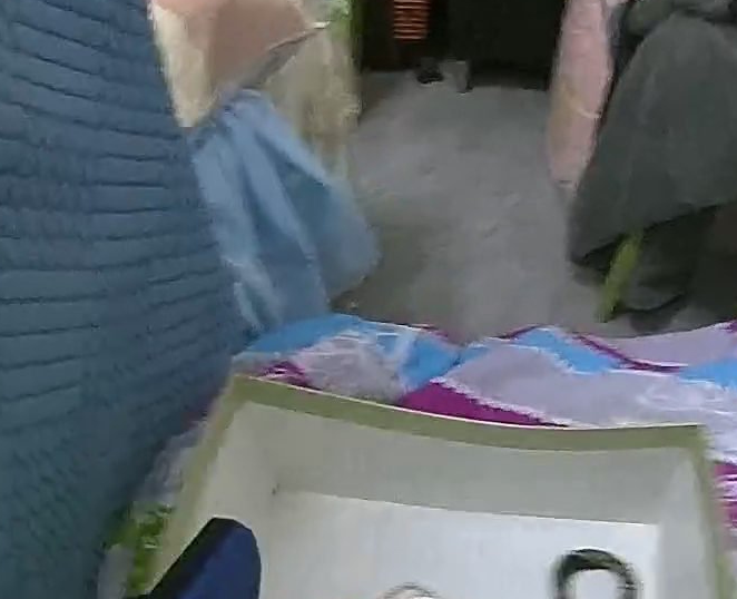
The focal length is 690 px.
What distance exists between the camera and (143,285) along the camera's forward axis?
336 millimetres

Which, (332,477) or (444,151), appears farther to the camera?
(444,151)

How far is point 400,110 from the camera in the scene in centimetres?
155.2

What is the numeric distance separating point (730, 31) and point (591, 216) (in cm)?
36.6

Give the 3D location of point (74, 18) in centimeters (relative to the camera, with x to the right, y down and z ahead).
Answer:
(-13.2, -11.6, 25.6)

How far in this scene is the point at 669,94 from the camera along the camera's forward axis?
2.474ft

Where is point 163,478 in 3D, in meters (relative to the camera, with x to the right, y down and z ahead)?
(-0.103, 0.084, 0.316)

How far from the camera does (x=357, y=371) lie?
0.419m

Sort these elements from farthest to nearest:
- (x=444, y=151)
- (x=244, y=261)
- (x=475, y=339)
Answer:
(x=444, y=151) > (x=475, y=339) > (x=244, y=261)

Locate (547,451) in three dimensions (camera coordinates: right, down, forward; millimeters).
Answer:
(86, 75, 322)

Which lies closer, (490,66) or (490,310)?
(490,310)

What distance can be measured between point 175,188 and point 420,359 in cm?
20.0

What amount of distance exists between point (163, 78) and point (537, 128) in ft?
4.214

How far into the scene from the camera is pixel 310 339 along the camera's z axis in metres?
0.432

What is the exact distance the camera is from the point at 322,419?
347 mm

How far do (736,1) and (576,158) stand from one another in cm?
52.9

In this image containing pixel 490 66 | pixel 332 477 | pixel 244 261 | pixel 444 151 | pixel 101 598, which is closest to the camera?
pixel 101 598

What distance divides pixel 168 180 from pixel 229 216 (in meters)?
0.117

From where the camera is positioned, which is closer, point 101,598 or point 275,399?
point 101,598

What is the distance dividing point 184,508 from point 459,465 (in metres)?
0.143

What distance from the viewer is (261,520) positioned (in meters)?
0.388

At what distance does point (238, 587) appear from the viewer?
0.107m

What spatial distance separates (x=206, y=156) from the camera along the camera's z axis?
1.524ft
